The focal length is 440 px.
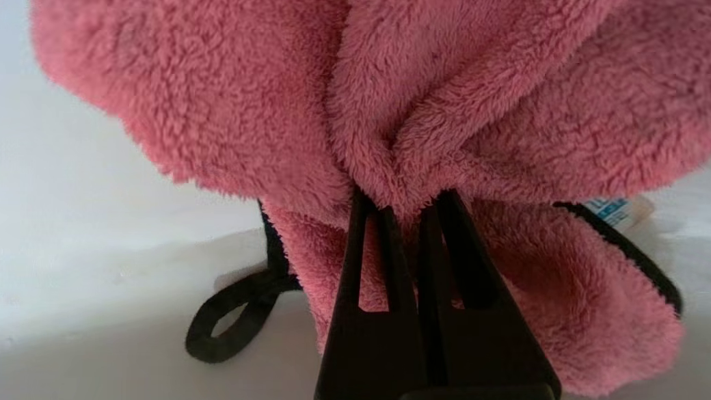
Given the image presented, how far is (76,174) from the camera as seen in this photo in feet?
0.562

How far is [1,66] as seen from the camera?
0.143 meters

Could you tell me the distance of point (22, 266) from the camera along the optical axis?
0.609ft

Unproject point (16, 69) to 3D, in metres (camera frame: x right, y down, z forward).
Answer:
(-0.110, -0.042, 0.145)

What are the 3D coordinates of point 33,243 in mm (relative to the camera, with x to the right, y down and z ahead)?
(-127, 17, 177)

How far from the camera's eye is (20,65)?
14.4 cm

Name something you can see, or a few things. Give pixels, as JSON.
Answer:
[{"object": "coral-pink towel", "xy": [411, 79]}]

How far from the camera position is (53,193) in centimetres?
16.7

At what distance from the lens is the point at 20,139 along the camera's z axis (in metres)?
0.156

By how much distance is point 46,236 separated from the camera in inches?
6.92

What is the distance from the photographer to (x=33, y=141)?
158 mm
